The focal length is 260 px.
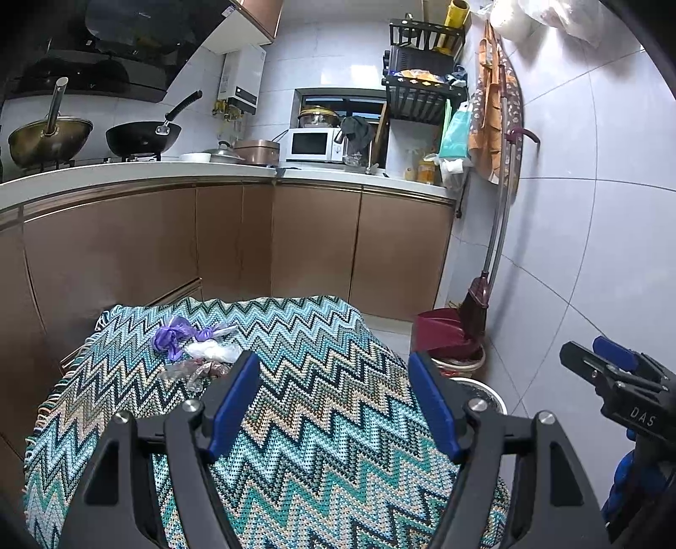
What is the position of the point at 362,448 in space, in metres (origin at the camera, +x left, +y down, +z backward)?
(-0.033, 0.196, -0.264)

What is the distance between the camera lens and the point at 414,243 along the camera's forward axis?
1.20m

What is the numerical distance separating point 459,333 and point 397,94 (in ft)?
3.88

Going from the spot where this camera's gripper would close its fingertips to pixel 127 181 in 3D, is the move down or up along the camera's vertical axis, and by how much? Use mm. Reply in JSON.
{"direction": "up", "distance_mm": 273}

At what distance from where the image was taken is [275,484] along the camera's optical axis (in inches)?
8.15

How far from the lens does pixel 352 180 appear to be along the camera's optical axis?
3.772 ft

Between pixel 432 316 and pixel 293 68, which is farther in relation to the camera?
pixel 293 68

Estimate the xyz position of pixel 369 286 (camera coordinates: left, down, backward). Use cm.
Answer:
(-17.7, 1.5, -132.1)

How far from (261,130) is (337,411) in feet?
6.35

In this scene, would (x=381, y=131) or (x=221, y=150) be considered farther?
(x=381, y=131)

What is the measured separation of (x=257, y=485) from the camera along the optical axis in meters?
0.20

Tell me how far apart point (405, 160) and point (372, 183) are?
610 millimetres

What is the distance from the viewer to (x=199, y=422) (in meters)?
0.07

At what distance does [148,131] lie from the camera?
57.9 cm

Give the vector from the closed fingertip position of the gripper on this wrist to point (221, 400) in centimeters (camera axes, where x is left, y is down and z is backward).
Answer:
(3.8, 0.4, 5.6)

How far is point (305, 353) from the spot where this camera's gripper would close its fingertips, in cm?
31.8

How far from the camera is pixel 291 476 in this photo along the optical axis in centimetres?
22.0

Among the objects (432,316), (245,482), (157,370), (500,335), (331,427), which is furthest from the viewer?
(432,316)

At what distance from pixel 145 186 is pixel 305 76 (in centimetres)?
161.4

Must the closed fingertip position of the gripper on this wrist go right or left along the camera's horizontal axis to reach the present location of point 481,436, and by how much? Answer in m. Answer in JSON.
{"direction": "right", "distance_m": 0.043}

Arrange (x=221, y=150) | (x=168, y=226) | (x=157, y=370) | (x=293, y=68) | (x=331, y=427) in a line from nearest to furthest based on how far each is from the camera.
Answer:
1. (x=331, y=427)
2. (x=157, y=370)
3. (x=168, y=226)
4. (x=221, y=150)
5. (x=293, y=68)

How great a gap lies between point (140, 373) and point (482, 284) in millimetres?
882

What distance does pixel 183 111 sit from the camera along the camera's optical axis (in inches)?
40.12

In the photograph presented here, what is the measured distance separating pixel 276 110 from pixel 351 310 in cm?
172.0

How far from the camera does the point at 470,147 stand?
756 millimetres

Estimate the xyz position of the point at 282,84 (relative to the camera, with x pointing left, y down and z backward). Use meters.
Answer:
(0.393, -1.482, -1.481)

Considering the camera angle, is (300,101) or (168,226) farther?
(300,101)
